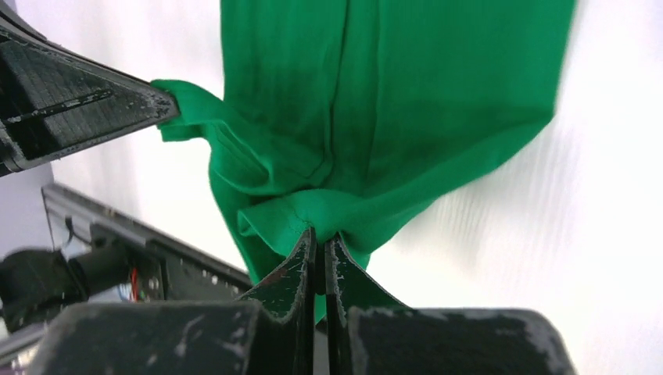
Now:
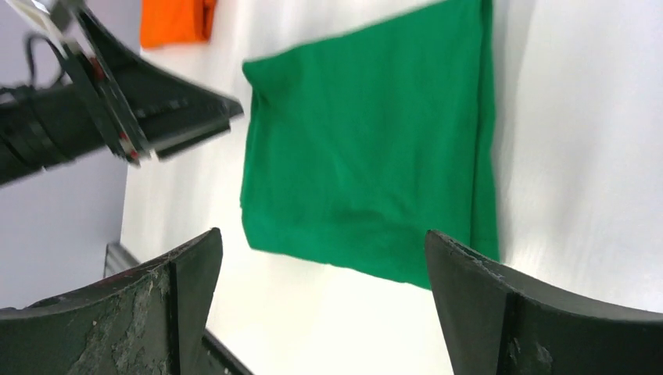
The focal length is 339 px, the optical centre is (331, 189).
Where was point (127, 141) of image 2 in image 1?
moved
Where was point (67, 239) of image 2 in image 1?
out of view
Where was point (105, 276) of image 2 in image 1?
[50, 222]
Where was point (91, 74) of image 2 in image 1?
moved
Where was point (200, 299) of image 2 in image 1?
on the gripper
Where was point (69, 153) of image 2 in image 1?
moved
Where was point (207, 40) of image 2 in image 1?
out of view
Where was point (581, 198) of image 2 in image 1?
out of view
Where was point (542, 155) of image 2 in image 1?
out of view
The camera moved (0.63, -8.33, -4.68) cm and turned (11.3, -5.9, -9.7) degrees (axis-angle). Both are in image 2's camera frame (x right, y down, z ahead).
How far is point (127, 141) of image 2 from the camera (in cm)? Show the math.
Same point in image 1: it moved, so can't triangulate
Depth ~ 24.1 cm
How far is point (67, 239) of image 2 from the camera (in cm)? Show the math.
Same point in image 1: out of view, so can't triangulate
Depth ~ 68.6 cm
